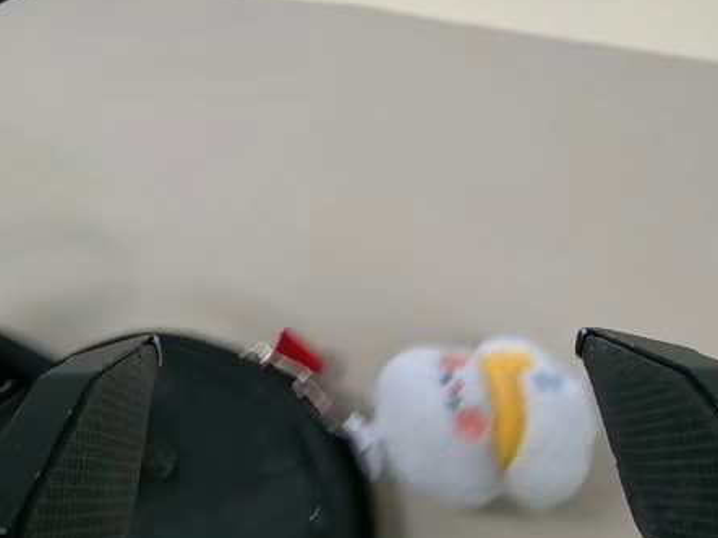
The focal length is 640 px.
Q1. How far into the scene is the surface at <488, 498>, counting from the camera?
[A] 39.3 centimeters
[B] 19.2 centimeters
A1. [B] 19.2 centimeters

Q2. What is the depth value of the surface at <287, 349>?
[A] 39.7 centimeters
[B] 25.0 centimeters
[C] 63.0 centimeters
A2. [B] 25.0 centimeters

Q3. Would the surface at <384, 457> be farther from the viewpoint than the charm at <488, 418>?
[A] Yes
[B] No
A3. [A] Yes

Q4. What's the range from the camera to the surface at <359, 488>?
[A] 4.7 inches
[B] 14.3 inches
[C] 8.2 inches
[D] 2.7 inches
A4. [C] 8.2 inches

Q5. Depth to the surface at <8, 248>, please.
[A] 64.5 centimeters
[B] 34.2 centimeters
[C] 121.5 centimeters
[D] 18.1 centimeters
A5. [B] 34.2 centimeters

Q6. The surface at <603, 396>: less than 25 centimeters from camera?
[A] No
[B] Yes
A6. [B] Yes

